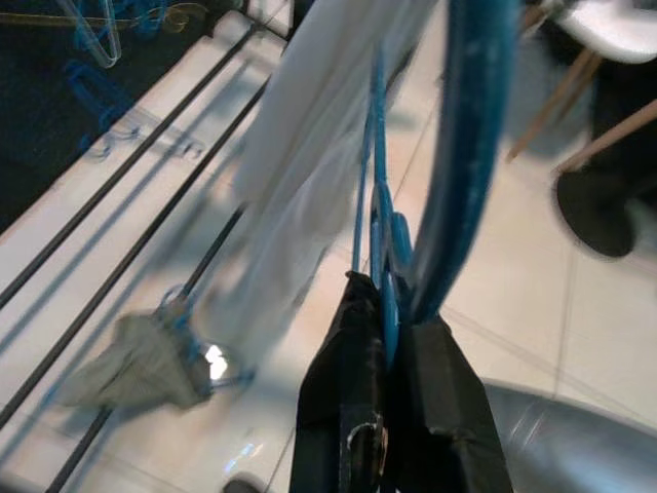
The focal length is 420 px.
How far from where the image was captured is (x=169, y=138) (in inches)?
37.69

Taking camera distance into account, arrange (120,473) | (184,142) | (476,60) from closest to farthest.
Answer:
1. (476,60)
2. (120,473)
3. (184,142)

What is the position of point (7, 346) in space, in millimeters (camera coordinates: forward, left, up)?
(704, 549, -174)

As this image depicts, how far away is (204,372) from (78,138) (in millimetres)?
562

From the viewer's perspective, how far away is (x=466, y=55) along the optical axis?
7.5cm

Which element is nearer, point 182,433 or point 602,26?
point 182,433

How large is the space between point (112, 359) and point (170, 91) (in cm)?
66.8

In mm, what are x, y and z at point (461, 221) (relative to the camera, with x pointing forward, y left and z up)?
(78, -24, 4)

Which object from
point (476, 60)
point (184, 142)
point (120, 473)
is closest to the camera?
point (476, 60)

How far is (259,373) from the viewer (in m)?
0.829

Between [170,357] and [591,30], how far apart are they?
3.886ft

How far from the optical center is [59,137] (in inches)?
34.18

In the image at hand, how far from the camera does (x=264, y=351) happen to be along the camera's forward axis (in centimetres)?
84.5

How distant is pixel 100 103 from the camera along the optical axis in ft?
3.049

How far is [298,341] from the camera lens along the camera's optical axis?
0.874m

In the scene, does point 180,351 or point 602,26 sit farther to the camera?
point 602,26

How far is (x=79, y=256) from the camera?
79.5 cm

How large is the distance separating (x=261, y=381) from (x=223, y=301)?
17.8cm

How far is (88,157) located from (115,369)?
19.18 inches

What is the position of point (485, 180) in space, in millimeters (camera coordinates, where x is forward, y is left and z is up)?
(77, -28, 12)

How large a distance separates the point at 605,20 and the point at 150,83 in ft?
3.684

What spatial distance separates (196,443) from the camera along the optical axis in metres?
0.743

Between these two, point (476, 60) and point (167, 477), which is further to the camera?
point (167, 477)
